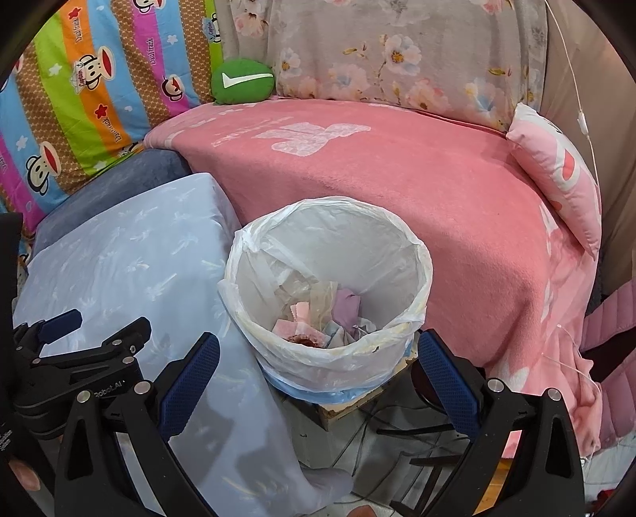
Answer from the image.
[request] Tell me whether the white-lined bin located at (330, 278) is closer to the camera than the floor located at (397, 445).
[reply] yes
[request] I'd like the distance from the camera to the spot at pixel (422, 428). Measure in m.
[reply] about 0.645 meters
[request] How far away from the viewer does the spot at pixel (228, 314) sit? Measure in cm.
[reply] about 24.8 centimeters
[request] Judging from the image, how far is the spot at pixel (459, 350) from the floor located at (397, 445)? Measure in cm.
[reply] about 60.8 centimeters
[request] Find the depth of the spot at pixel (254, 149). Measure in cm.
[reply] about 48.1 centimeters
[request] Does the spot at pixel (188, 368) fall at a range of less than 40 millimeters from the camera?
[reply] no
